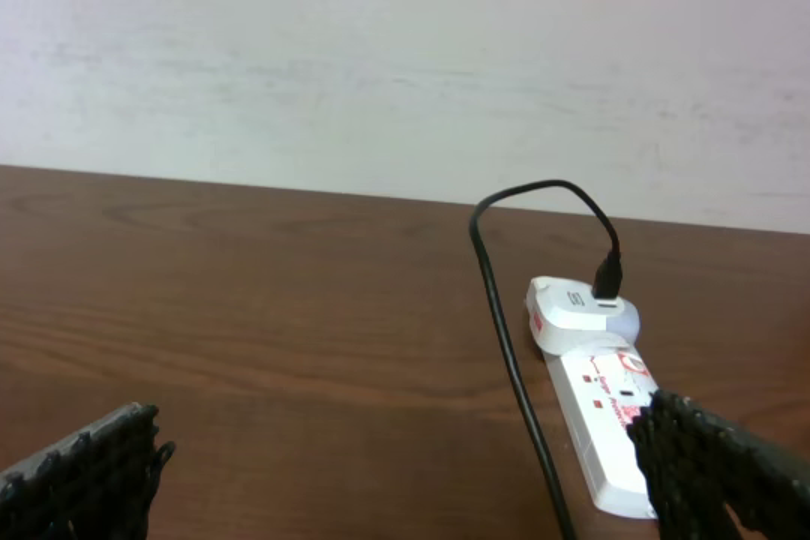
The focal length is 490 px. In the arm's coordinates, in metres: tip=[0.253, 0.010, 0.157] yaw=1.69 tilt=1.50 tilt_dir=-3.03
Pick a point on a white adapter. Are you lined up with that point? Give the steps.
White adapter: pixel (585, 329)
Going straight down, the gripper lands: below the image
Gap right in the image ≈ 0.140 m
Gap up in the image ≈ 0.205 m
Image right, in the arm's axes = (cos(yaw), sin(yaw)) = (cos(1.69), sin(1.69)) = (-0.119, 0.993)
Image up, in the arm's axes = (-sin(yaw), cos(yaw)) = (-0.993, -0.119)
Move = gap right × image right + gap up × image up = 0.140 × (-0.119, 0.993) + 0.205 × (-0.993, -0.119) = (-0.220, 0.115) m
Goal = tip + move = (0.253, 0.010) + (-0.220, 0.115) = (0.033, 0.125) m
Length of the move = √((-0.220)² + 0.115²) = 0.248 m
Lined up (within 0.02 m)? 0.248 ≥ 0.02, so no
